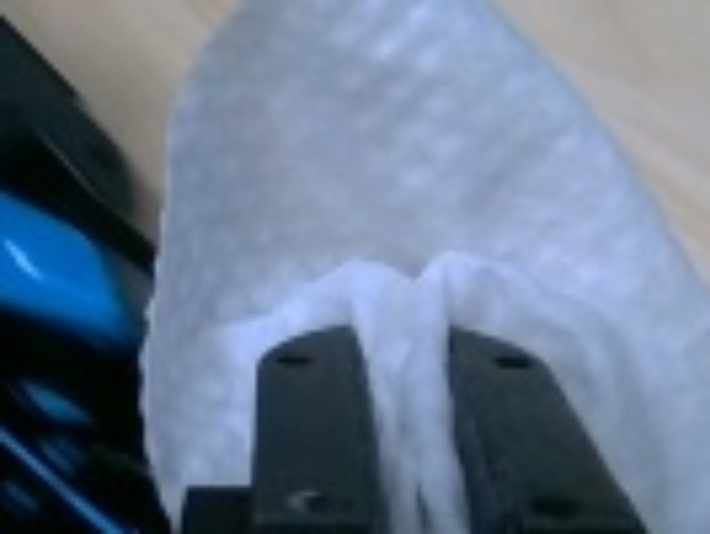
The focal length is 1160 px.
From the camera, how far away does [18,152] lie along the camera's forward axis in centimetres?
15.3

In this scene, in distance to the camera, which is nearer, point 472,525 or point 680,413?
point 472,525

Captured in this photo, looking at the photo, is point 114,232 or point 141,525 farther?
point 114,232

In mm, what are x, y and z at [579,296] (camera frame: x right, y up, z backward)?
(21, -3, -113)

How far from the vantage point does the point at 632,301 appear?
11.2cm

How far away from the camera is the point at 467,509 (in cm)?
8.6

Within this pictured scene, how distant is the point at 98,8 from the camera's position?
0.214m

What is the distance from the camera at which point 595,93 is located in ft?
0.627

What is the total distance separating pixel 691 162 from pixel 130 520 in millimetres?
109

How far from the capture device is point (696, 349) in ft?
0.361

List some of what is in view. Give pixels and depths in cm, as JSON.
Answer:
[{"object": "white wipe", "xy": [429, 173], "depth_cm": 11.1}]

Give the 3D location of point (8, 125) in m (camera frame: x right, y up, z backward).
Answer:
(-0.047, 0.019, -0.154)

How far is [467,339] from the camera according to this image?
9.8 centimetres

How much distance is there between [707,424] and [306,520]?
5.0 cm

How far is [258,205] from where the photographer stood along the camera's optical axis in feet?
0.368

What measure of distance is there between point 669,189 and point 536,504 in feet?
0.369

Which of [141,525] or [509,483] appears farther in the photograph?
[141,525]
